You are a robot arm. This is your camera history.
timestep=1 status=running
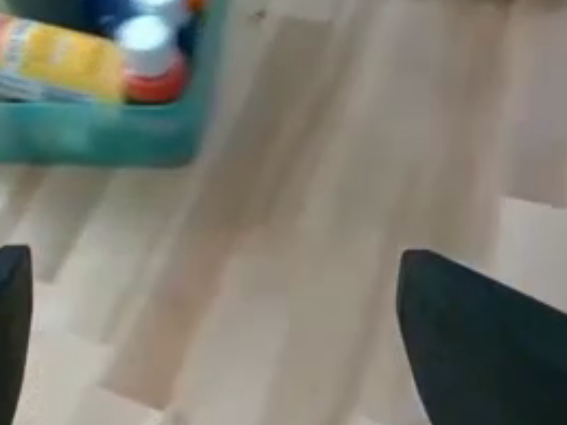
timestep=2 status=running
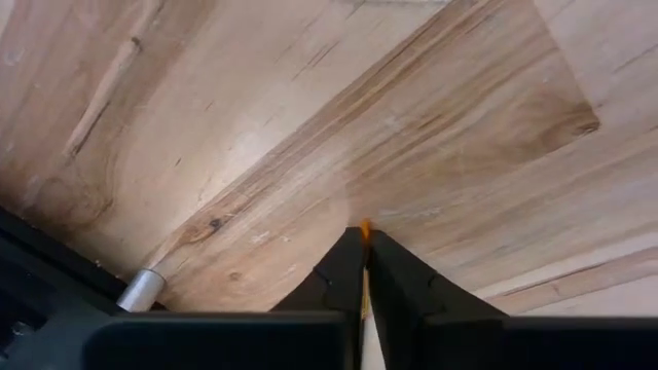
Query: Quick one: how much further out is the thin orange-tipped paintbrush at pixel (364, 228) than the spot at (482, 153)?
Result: 22 mm
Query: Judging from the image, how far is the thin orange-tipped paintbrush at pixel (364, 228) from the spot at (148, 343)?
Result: 69 mm
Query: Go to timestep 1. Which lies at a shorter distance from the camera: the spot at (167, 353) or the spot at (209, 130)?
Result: the spot at (167, 353)
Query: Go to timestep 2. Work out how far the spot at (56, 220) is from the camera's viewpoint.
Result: 126 mm
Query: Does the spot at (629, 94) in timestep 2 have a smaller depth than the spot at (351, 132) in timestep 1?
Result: yes
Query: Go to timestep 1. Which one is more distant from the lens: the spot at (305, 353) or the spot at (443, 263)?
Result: the spot at (305, 353)
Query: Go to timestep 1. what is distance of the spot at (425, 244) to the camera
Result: 406 mm
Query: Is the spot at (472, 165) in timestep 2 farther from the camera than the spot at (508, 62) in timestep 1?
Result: no
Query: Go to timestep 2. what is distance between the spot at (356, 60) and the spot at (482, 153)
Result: 35 mm
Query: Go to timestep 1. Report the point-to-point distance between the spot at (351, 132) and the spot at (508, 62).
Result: 112 mm
